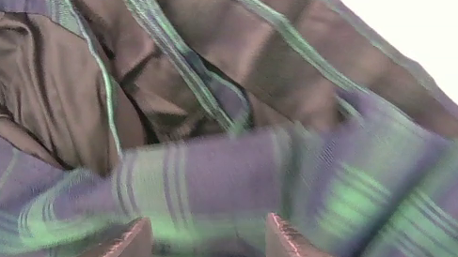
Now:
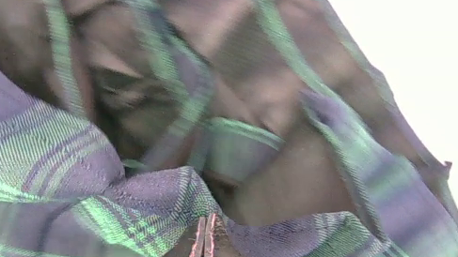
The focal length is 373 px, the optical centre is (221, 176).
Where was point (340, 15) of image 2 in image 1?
[363, 18]
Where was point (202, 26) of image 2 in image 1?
[234, 58]
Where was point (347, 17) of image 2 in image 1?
[370, 18]
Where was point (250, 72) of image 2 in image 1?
[286, 89]
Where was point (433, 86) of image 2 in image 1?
out of view
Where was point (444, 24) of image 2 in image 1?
out of view
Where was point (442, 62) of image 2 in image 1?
out of view
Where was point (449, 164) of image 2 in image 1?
out of view
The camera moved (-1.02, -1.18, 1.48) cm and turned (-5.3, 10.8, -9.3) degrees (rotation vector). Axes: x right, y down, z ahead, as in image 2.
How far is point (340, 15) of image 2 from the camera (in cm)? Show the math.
Same point in image 1: (363, 18)
Lens distortion: small
Corrected for the turn = (363, 18) rotated by (5.3, -10.8, 9.3) degrees = (317, 6)
Disparity in x = 317 - 340 = -23 px
Pixels from centre = 317 - 221 = 96 px
Depth = (focal length * move right - pixels from centre * move ahead) / disparity = (373 * (-1.02) - 96 * 1.48) / (-23) = (-380.46 - 142.08) / (-23) = -522.54 / (-23) = 22.7 cm
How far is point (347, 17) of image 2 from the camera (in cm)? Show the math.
Same point in image 1: (370, 18)
Lens distortion: small
Corrected for the turn = (370, 18) rotated by (5.3, -10.8, 9.3) degrees = (323, 7)
Disparity in x = 323 - 347 = -24 px
Pixels from centre = 323 - 221 = 102 px
Depth = (focal length * move right - pixels from centre * move ahead) / disparity = (373 * (-1.02) - 102 * 1.48) / (-24) = (-380.46 - 150.96) / (-24) = -531.42 / (-24) = 22.1 cm
